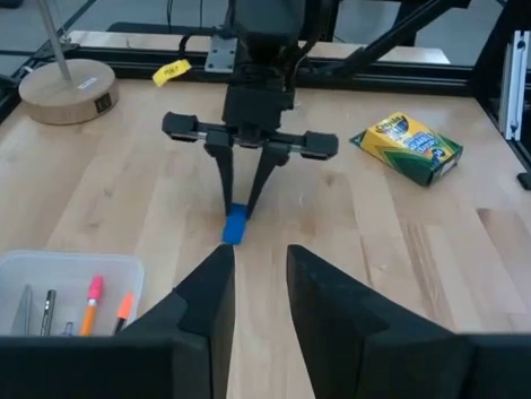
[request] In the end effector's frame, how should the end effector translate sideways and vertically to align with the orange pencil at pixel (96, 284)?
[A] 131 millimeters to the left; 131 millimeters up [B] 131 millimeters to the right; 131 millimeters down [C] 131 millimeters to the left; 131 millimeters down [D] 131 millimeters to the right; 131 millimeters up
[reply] C
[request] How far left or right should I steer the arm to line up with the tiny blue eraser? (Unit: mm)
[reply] 5 millimeters to the left
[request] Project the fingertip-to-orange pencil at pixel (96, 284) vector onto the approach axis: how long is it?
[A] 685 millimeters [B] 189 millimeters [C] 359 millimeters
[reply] B
